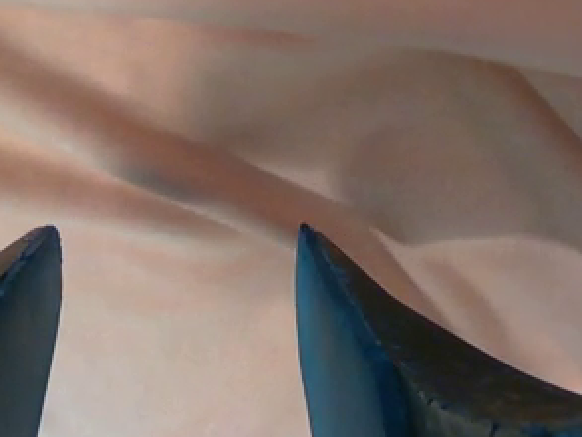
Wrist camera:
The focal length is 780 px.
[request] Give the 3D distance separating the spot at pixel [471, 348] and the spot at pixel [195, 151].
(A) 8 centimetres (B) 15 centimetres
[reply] (A) 8 centimetres
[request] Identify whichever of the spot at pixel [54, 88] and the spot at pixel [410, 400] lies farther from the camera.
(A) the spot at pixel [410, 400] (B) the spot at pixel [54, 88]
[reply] (B) the spot at pixel [54, 88]
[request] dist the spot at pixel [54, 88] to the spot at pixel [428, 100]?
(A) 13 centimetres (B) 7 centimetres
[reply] (B) 7 centimetres
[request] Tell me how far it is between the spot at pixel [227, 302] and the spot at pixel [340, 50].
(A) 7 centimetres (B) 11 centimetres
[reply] (A) 7 centimetres
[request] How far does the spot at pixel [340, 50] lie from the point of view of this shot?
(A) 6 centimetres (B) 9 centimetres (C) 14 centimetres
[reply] (C) 14 centimetres
